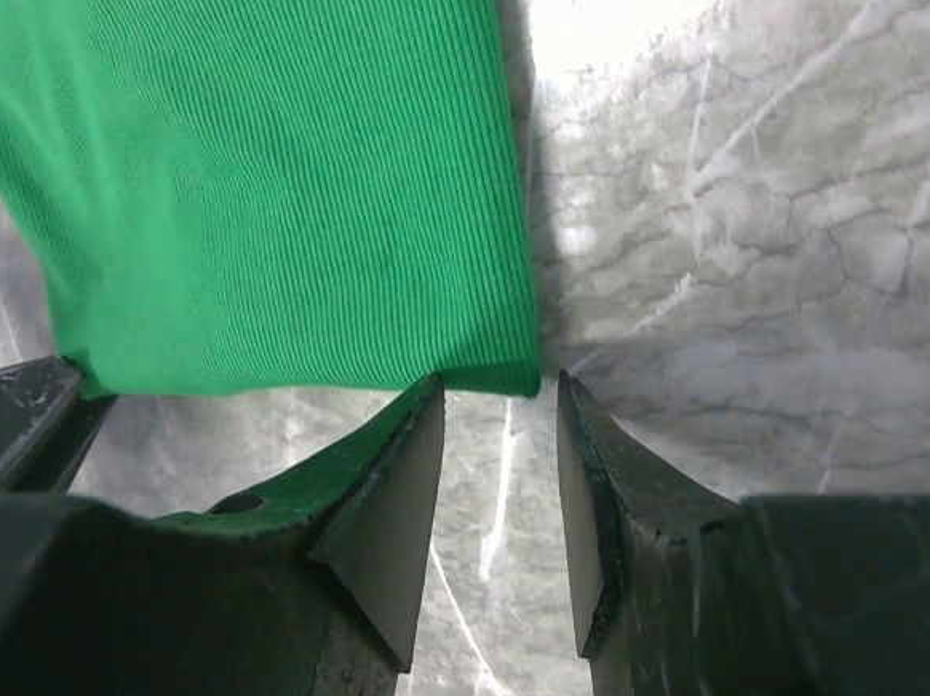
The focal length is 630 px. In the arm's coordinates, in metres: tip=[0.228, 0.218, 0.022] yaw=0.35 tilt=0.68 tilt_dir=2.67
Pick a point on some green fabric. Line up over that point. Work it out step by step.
Green fabric: pixel (258, 173)
Spot straight below the gripper: (502, 388)
Offset right in the image: about -0.063 m
Offset up in the image: about 0.047 m
Image right, in the arm's axes = (cos(yaw), sin(yaw)) = (cos(0.35), sin(0.35)) = (0.939, 0.343)
Image up, in the arm's axes = (-sin(yaw), cos(yaw)) = (-0.343, 0.939)
Move = offset right * image right + offset up * image up = -0.063 * (0.939, 0.343) + 0.047 * (-0.343, 0.939) = (-0.075, 0.023) m
Goal = tip + move = (0.228, 0.218) + (-0.075, 0.023) = (0.153, 0.241) m
Distance to move = sqrt((-0.075)^2 + 0.023^2) = 0.078 m
Already lined up (within 0.02 m)? 0.078 >= 0.02, so no
